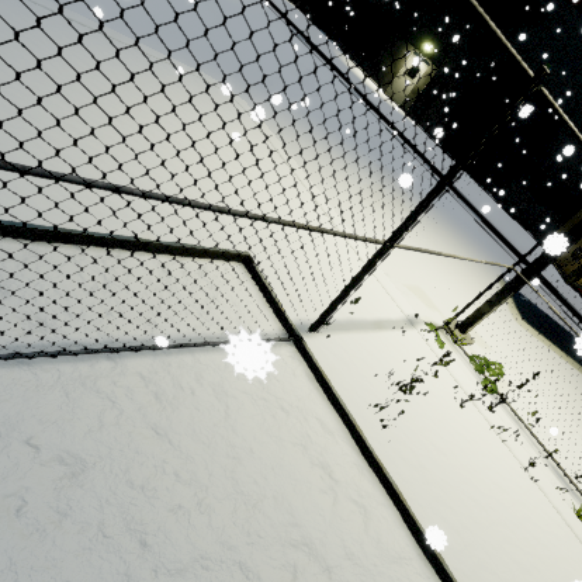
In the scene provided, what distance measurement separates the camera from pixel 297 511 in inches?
128

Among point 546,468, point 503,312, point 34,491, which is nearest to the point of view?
point 34,491

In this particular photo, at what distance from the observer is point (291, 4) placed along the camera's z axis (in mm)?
31588

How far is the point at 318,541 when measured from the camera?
3.15m

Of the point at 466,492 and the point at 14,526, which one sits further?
the point at 466,492

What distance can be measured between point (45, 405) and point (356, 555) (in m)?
2.50

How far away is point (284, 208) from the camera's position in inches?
274

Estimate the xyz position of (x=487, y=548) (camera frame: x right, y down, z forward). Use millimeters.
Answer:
(1820, 2408, 3935)

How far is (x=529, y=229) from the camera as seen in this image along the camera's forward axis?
22.8 metres

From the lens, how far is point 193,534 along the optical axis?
2672mm

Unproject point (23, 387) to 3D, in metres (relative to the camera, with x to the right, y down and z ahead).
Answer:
(-1.70, 0.63, 2.76)

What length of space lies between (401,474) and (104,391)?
2.71 metres

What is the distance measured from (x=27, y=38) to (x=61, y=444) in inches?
223

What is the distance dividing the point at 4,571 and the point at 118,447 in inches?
36.3

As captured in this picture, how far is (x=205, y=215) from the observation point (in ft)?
17.7

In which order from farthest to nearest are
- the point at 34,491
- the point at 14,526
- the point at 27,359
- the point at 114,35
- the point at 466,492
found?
1. the point at 114,35
2. the point at 466,492
3. the point at 27,359
4. the point at 34,491
5. the point at 14,526

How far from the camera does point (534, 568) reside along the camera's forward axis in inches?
162

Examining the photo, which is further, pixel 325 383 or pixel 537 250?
pixel 537 250

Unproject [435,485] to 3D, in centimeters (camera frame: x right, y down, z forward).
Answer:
(140, 191, 419)

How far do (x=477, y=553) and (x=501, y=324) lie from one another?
23.7ft

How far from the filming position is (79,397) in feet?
9.69

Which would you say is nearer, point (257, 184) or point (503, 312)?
point (257, 184)

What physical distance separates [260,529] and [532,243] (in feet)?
66.8
